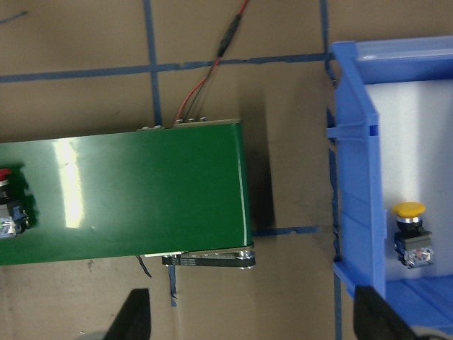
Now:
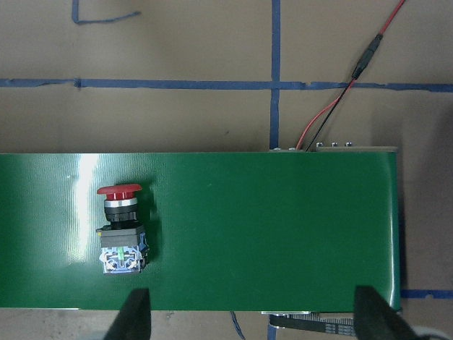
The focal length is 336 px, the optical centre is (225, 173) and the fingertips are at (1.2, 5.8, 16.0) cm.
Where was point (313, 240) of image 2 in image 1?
[178, 198]
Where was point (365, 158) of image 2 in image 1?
[215, 130]
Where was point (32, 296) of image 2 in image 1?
out of view
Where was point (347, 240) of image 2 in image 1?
[206, 196]
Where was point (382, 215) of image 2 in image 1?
[232, 174]
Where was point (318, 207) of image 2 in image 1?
[179, 173]
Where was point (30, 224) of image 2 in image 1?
out of view
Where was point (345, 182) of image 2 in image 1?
[200, 151]
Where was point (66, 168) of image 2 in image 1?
out of view
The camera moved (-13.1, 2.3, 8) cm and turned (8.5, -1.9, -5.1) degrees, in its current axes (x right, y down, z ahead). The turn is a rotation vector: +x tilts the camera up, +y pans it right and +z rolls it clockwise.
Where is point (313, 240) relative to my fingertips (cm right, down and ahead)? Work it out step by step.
Same point in image 1: (178, 198)
Lens distortion: small
Corrected for the turn = (178, 198) rotated by (-8.5, 1.9, 5.1) degrees = (184, 245)
Parallax in x = 184 - 313 = -129 px
Pixels from centre = 184 - 225 = -41 px
Depth = (focal length * move right - pixels from centre * move ahead) / parallax = (336 * (-13.1) - (-41) * 8) / (-129) = (-4401.6 - (-328)) / (-129) = -4073.6 / (-129) = 31.6 cm
Right of the camera = (x - centre x) * depth / focal length = (313 - 225) * 31.6 / 336 = 8.3 cm
Down from the camera = (y - centre y) * depth / focal length = (240 - 173) * 31.6 / 336 = 6.3 cm
From the fingertips = (right, down, depth) - fingertips = (8.3, 6.3, 31.6) - (1.2, 5.8, 16.0) = (7.1, 0.5, 15.6) cm
If I closed now, would that point be between the fingertips? no
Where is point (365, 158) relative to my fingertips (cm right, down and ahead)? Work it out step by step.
Same point in image 1: (215, 130)
Lens distortion: small
Corrected for the turn = (215, 130) rotated by (-8.5, 1.9, 5.1) degrees = (228, 180)
Parallax in x = 228 - 365 = -137 px
Pixels from centre = 228 - 225 = 3 px
Depth = (focal length * move right - pixels from centre * move ahead) / parallax = (336 * (-13.1) - 3 * 8) / (-137) = (-4401.6 - 24) / (-137) = -4425.6 / (-137) = 32.3 cm
Right of the camera = (x - centre x) * depth / focal length = (365 - 225) * 32.3 / 336 = 13.5 cm
Down from the camera = (y - centre y) * depth / focal length = (158 - 173) * 32.3 / 336 = -1.4 cm
From the fingertips = (right, down, depth) - fingertips = (13.5, -1.4, 32.3) - (1.2, 5.8, 16.0) = (12.3, -7.2, 16.3) cm
If I closed now, would that point be between the fingertips? no
